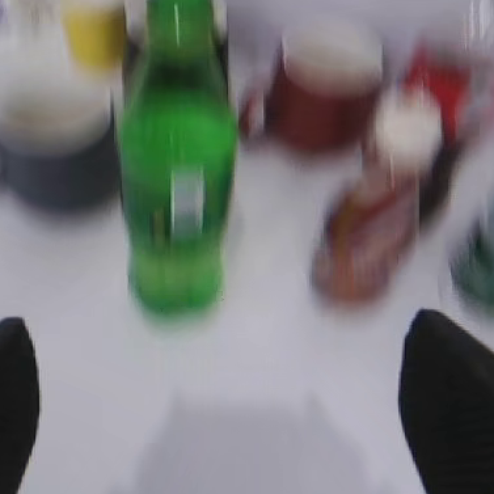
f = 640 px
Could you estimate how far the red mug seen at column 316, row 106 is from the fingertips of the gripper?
14.5 inches

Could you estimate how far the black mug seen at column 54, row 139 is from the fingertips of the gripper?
12.3 inches

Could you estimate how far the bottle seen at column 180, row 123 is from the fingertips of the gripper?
6.9 inches

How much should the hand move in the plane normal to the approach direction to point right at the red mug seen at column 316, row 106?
2.9 inches to the right / 1.5 inches down

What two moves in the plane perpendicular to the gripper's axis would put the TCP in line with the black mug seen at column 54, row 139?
4.0 inches to the left / 1.6 inches down

